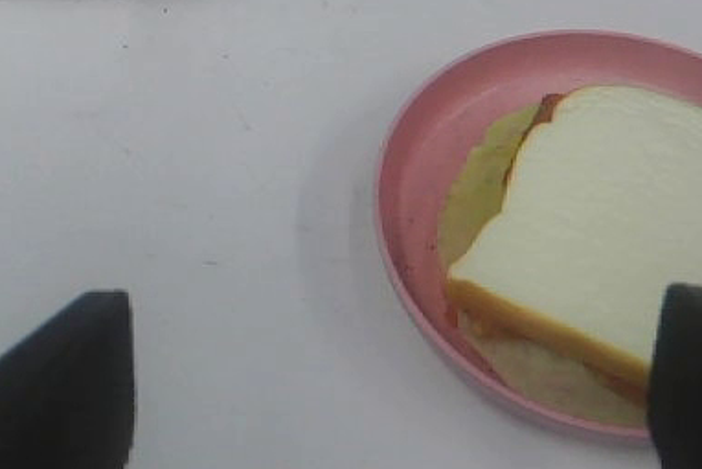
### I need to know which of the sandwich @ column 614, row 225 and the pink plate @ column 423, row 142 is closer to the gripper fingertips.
closer: the sandwich

